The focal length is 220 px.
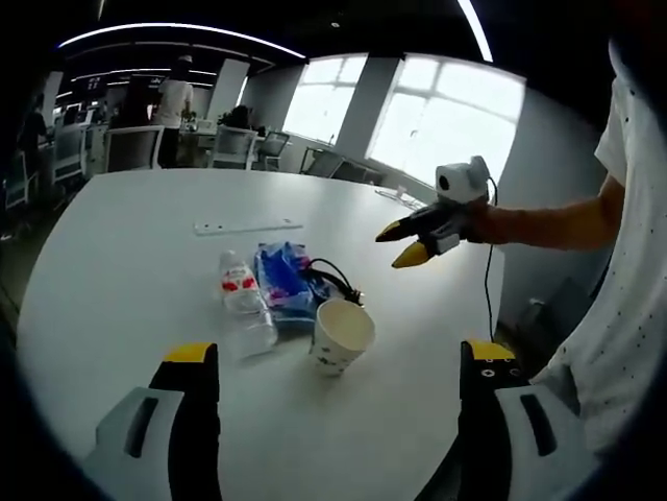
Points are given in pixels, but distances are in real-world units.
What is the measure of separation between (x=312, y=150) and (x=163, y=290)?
3355 mm

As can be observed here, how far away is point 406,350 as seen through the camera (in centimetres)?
32.6

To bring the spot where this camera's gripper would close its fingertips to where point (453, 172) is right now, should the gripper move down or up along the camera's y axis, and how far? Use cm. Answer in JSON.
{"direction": "up", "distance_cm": 15.6}

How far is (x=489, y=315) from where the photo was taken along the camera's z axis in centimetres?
50.5

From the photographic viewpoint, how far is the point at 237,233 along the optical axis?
47.0 cm

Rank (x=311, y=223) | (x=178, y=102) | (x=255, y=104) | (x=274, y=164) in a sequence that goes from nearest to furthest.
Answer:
(x=311, y=223), (x=178, y=102), (x=274, y=164), (x=255, y=104)

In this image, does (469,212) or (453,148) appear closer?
(469,212)

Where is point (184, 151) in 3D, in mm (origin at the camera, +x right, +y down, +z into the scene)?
(-2102, -1325, 2247)

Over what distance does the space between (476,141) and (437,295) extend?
228.9 cm

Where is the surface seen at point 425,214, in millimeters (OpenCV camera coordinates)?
(140, -55, 332)

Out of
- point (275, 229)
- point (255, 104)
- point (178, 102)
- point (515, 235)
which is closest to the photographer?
point (515, 235)

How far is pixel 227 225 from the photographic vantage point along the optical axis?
18.95 inches

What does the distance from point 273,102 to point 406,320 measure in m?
5.641

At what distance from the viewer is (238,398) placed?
0.179m

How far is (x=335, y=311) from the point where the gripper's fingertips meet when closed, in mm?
125

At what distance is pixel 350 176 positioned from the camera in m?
2.535

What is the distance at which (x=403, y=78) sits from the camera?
7.507ft

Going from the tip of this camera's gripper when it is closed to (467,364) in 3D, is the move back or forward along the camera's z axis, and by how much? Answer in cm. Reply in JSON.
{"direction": "back", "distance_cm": 4.2}

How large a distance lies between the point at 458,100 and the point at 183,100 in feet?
10.332

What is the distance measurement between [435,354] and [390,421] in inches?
6.57

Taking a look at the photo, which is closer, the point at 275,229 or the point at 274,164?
the point at 275,229

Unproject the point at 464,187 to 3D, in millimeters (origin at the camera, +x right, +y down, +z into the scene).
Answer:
(172, -84, 258)

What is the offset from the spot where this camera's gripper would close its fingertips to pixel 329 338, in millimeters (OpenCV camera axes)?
(-6, 39, 84)

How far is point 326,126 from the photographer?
3374 mm

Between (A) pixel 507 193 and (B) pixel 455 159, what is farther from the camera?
(B) pixel 455 159

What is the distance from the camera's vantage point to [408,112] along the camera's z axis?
238.2 cm

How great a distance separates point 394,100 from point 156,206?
121.19 inches
